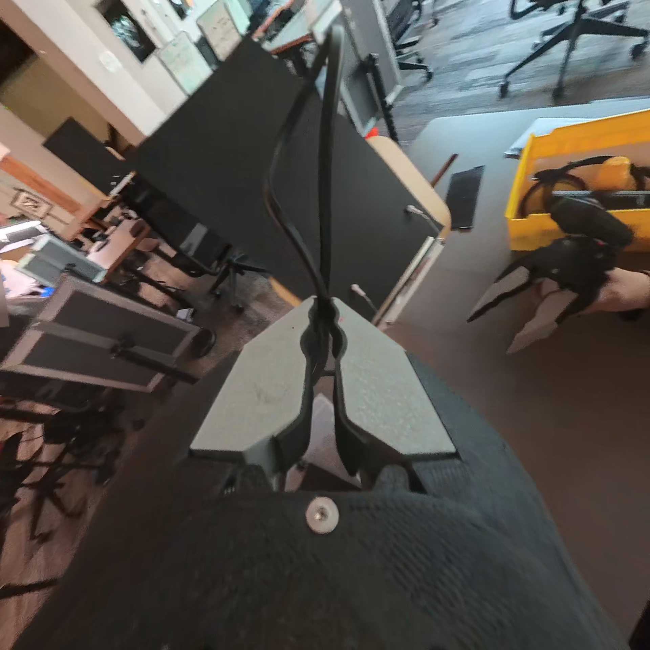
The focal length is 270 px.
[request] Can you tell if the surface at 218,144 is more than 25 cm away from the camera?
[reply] yes
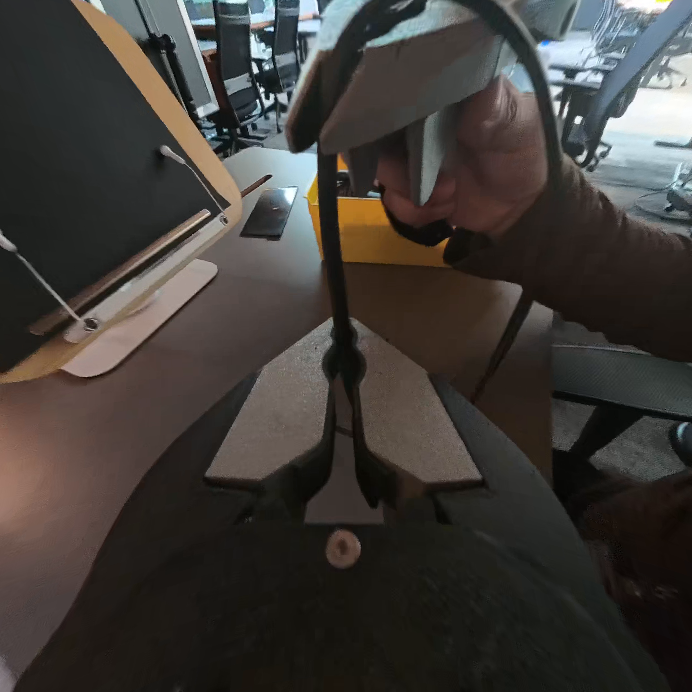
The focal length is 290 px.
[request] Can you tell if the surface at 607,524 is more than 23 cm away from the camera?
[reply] yes
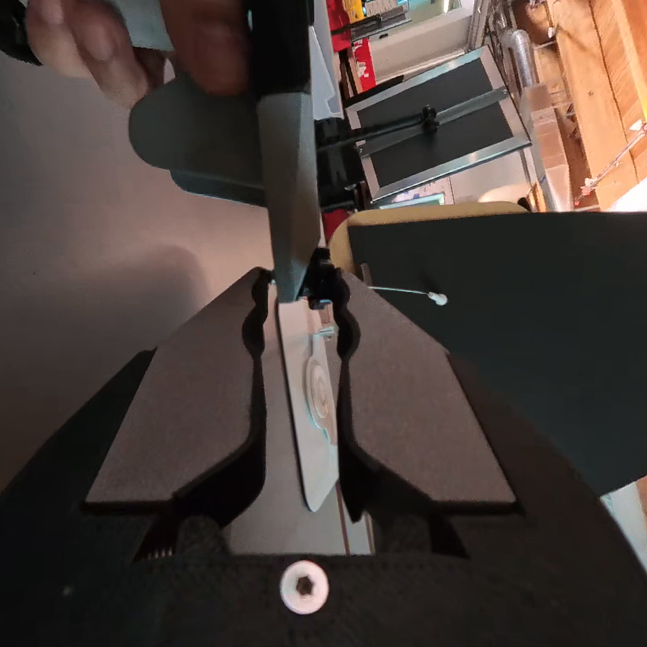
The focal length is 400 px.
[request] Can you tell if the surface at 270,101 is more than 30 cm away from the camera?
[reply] no
